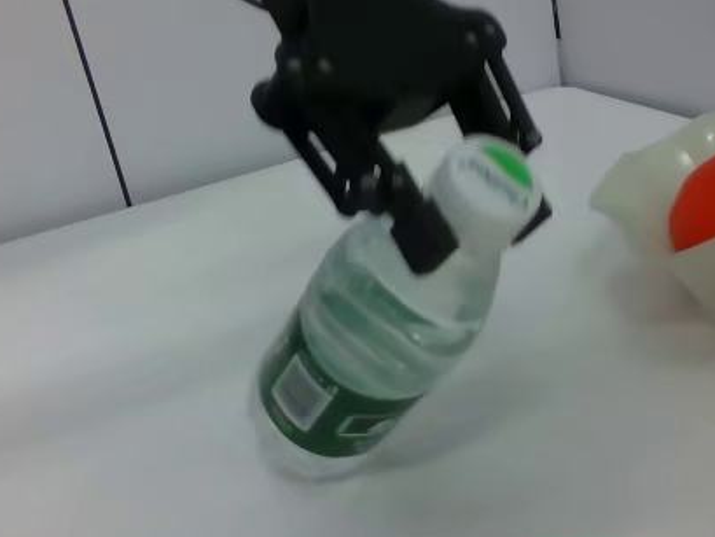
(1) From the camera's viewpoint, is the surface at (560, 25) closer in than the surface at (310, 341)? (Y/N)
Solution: N
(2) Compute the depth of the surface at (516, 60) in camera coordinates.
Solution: 95 cm
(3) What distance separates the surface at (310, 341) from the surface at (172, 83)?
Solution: 55 cm
